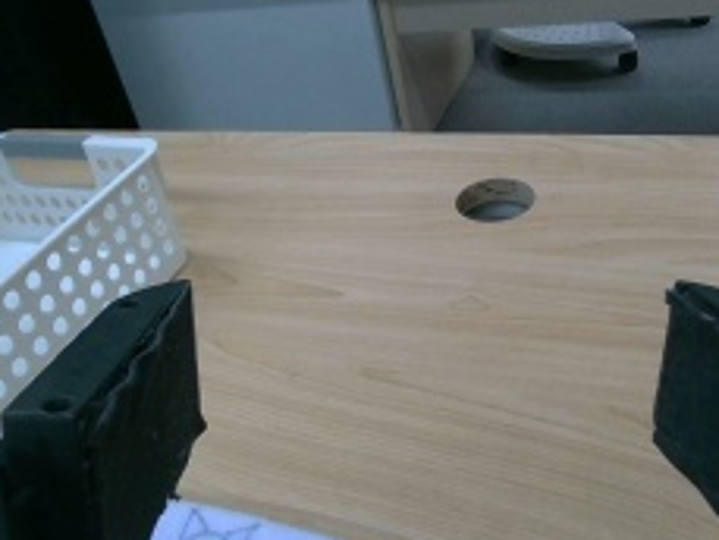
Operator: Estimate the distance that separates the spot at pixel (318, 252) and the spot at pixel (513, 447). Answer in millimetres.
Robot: 187
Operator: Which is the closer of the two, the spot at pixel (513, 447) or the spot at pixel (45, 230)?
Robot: spot at pixel (513, 447)
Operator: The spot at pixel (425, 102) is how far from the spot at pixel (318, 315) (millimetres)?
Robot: 1389
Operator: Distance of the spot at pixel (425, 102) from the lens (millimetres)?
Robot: 1681
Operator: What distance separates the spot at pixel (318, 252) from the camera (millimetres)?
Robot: 423
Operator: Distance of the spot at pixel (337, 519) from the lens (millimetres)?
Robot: 272
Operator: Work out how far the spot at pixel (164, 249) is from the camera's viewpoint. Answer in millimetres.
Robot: 416
